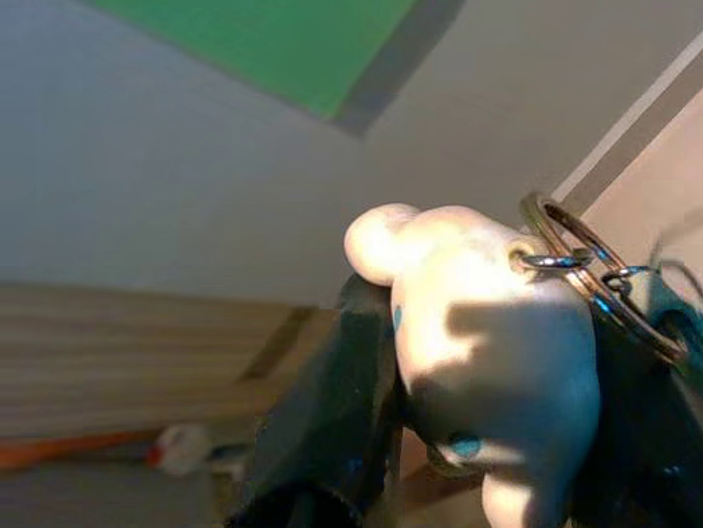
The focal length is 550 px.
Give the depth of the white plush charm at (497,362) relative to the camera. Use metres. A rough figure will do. 0.06 metres
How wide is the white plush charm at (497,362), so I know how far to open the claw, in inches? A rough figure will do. 1 inch
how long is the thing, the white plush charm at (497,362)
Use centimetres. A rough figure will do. 5 centimetres
